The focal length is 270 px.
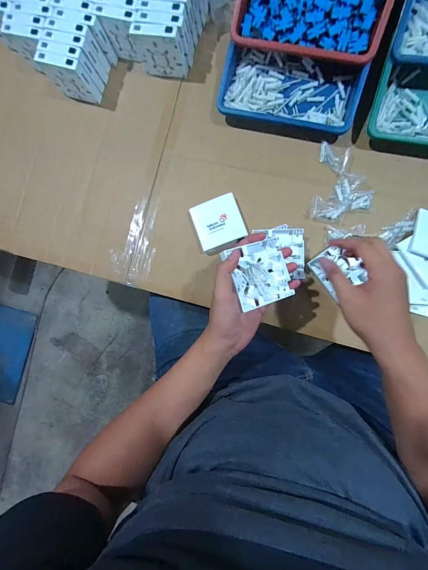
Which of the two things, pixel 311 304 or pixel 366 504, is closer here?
pixel 366 504

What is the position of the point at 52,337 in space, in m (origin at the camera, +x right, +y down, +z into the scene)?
(-0.788, 0.257, 1.339)

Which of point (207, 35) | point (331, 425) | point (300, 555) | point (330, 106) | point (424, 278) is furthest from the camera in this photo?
point (207, 35)

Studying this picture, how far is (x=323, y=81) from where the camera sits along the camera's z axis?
482mm

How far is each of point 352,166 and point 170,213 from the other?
1.118 ft

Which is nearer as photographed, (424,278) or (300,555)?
(300,555)

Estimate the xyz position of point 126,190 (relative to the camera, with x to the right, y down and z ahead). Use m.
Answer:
(-0.178, -0.193, 0.554)

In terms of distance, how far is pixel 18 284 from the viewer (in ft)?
4.607

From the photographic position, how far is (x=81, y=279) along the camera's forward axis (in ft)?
4.338

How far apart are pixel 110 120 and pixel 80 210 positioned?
196 millimetres

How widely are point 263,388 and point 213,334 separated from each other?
0.099 metres

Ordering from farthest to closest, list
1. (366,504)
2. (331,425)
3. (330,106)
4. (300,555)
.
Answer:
1. (330,106)
2. (331,425)
3. (366,504)
4. (300,555)

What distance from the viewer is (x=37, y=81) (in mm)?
583

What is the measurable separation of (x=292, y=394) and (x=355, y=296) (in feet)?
0.466

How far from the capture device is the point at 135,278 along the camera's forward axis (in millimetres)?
529

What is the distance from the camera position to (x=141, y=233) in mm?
536

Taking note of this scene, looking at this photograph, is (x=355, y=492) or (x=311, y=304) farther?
(x=311, y=304)

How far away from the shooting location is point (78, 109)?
1.890 ft

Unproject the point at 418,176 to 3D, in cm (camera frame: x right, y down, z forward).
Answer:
(35.5, -18.9, 47.3)

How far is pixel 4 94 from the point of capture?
601 mm

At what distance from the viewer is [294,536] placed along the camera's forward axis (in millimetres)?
210

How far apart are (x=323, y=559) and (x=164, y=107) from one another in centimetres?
67.6

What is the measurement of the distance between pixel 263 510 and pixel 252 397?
13.4 cm
